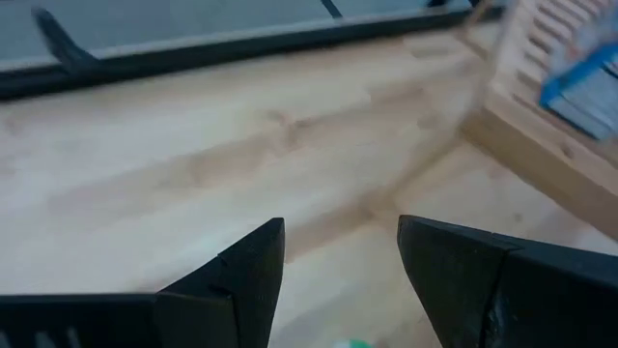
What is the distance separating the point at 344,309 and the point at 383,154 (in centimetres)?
18.5

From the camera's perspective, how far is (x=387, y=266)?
308mm

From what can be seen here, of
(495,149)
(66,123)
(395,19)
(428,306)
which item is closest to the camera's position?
(428,306)

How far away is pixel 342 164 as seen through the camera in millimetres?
349

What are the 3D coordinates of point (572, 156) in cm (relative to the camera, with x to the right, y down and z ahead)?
(15.9, -1.3, 18.9)

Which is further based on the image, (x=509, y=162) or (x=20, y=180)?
(x=20, y=180)

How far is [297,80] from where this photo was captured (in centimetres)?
38.7

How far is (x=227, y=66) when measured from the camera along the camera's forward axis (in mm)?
365

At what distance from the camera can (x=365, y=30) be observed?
17.75 inches

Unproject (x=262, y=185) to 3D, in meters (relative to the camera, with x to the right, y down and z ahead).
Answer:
(-0.049, 0.008, 0.308)

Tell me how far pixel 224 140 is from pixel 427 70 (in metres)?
0.336

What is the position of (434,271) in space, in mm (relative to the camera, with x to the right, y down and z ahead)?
(31, 24, 80)

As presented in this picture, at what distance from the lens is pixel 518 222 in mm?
390

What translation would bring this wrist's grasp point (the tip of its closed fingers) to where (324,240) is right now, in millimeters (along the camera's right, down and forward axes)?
(2, 42, 192)

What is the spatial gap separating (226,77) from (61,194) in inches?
7.73

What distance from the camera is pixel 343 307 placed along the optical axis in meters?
0.276

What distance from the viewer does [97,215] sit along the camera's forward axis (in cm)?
25.1

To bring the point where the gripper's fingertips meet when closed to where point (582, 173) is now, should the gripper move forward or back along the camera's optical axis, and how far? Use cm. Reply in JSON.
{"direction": "forward", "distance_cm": 7.7}

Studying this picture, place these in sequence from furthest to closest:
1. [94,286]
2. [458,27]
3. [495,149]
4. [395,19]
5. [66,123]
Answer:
[458,27], [395,19], [66,123], [94,286], [495,149]

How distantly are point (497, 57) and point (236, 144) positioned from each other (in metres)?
0.237

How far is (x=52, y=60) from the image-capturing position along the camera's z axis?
0.283m

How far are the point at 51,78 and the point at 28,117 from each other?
3.9 cm

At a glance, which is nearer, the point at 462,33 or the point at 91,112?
the point at 91,112

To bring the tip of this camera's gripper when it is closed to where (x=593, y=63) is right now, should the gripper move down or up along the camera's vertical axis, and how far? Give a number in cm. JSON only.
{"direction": "up", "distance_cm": 8.2}

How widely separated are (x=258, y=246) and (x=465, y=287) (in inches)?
1.92

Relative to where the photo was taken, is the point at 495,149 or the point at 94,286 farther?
the point at 94,286

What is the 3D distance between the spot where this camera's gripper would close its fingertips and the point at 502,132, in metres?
0.141
